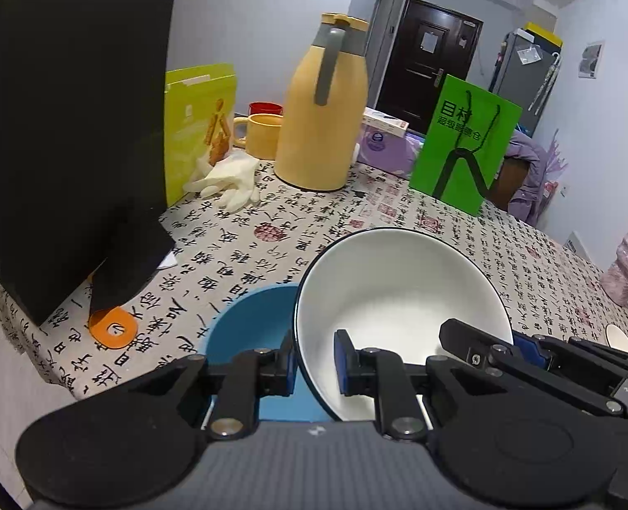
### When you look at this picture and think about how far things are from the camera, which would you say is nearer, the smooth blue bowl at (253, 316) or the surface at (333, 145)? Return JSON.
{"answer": "smooth blue bowl at (253, 316)"}

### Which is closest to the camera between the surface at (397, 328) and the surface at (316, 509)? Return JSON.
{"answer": "surface at (316, 509)"}

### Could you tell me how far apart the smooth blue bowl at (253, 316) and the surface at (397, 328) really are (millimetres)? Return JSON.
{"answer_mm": 122}

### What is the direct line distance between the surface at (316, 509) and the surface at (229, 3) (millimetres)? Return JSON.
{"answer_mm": 3548}

